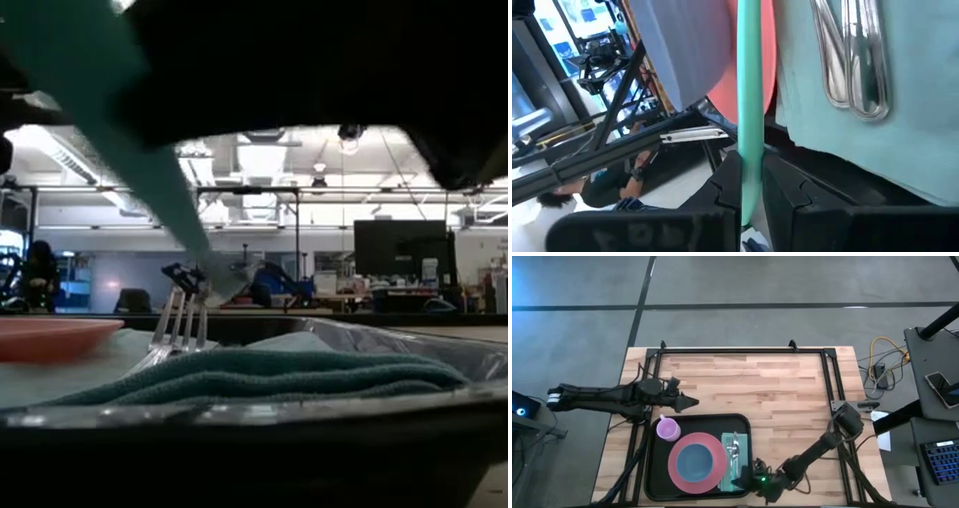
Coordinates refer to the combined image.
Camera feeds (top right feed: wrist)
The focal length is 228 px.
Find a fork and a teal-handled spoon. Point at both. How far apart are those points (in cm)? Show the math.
Fork: at (854, 63), depth ~ 11.2 cm
Teal-handled spoon: at (750, 83), depth ~ 10.2 cm
Difference in the image plane ~ 5.4 cm
Depth difference = 11.2 - 10.2 = 1.0 cm
Total distance = sqrt(difference in the image plane**2 + depth difference**2) = sqrt(5.4**2 + 1.0**2) = 5.5 cm
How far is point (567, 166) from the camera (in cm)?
40.8
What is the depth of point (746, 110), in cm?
10.3
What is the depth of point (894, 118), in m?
0.106
